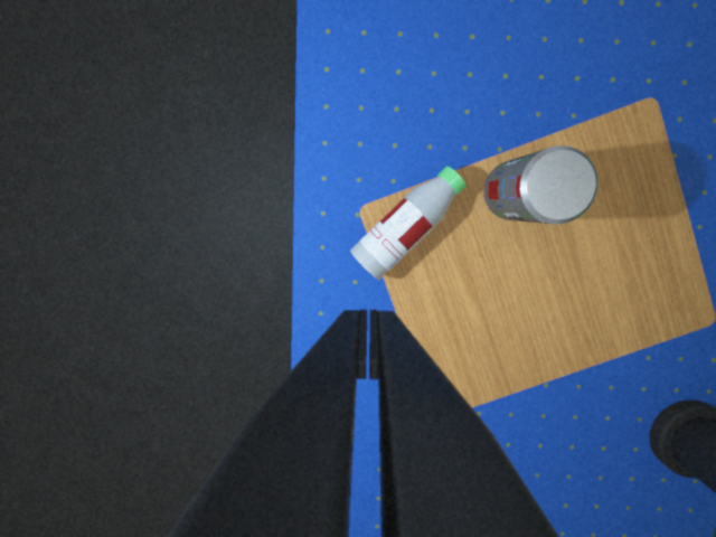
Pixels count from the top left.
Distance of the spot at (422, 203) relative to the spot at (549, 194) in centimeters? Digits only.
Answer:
12
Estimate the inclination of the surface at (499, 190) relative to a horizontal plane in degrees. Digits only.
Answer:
90
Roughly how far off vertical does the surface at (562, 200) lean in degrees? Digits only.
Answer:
90
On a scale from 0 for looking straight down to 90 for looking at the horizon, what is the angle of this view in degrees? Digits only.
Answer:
8
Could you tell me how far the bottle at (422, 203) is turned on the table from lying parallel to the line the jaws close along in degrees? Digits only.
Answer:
45
